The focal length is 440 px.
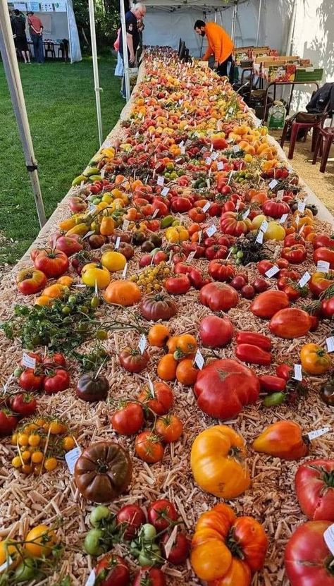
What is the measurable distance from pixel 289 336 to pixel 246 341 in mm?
290

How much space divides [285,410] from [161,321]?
92cm

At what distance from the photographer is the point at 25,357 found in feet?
7.20

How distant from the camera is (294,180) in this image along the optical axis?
4.86m

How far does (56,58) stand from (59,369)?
2406cm

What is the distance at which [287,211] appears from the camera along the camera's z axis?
405cm

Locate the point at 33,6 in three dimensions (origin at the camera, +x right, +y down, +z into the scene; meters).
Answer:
(-6.09, -13.05, 20.02)

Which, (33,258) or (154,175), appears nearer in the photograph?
(33,258)

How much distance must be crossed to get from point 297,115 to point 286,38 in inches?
277

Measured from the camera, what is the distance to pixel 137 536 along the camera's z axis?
1499 millimetres

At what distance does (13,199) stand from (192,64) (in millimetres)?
8219

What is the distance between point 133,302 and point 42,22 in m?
24.0

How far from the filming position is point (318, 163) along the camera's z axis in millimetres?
8508

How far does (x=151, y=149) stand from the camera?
5645 mm

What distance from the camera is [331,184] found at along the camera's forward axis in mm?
7418

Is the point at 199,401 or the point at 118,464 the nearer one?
the point at 118,464

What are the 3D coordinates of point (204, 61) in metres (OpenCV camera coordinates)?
(1.11, -6.81, 12.93)

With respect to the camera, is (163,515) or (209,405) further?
(209,405)

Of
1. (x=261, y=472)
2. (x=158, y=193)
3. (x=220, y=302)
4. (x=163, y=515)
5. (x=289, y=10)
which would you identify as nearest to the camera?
(x=163, y=515)

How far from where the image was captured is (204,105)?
797 cm

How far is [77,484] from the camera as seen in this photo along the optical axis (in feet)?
5.46

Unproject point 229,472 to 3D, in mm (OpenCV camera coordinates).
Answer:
(234, 674, 1645)

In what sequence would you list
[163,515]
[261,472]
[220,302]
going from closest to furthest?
[163,515] → [261,472] → [220,302]
